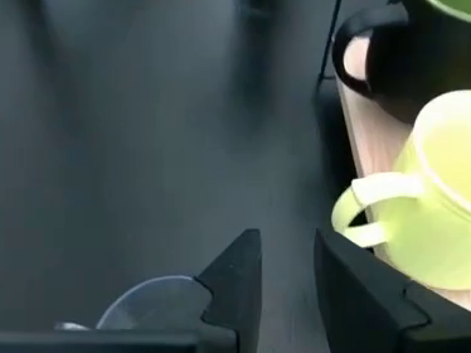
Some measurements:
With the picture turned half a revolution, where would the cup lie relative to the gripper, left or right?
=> left
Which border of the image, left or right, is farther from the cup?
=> left
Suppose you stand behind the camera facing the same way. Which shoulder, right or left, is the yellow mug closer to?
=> right
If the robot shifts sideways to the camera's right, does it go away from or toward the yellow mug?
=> toward
